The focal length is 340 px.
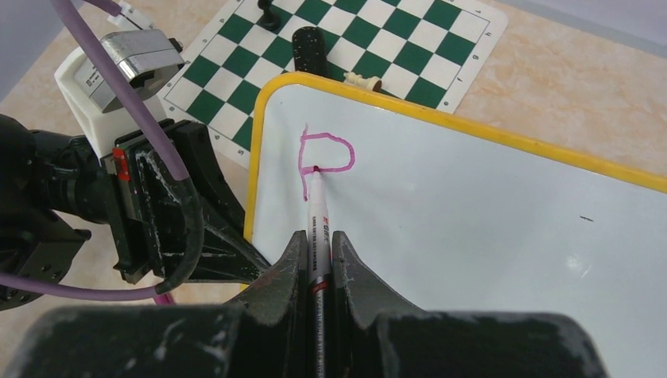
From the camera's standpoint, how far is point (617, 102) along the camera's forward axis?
381 millimetres

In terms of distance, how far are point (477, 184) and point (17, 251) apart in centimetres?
28.8

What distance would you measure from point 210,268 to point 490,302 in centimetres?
18.1

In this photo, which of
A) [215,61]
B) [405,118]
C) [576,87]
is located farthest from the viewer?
[215,61]

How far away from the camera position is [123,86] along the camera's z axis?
143 millimetres

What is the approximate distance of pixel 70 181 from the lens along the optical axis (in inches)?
8.75

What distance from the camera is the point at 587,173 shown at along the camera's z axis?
15.0 cm

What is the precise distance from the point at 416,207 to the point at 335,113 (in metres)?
0.064

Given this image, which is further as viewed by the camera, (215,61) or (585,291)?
(215,61)

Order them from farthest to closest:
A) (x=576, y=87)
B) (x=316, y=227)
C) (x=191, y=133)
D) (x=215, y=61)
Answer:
(x=215, y=61) > (x=576, y=87) > (x=191, y=133) > (x=316, y=227)

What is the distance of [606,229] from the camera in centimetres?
15.7

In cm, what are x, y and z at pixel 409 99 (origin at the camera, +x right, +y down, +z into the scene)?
(9.0, -10.5, 40.4)

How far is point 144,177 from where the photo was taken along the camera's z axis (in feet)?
0.658

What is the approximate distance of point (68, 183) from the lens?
22.3 cm

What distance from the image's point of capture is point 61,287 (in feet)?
0.684

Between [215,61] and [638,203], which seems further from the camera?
[215,61]

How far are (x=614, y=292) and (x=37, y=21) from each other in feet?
2.311

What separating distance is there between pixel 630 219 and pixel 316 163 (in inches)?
5.86

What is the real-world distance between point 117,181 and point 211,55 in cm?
29.7

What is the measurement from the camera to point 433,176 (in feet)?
0.560

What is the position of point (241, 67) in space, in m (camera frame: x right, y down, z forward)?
(-0.117, -0.155, 0.436)

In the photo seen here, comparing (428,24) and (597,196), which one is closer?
(597,196)

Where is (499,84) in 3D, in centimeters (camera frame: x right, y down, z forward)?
(19.4, -12.2, 40.0)
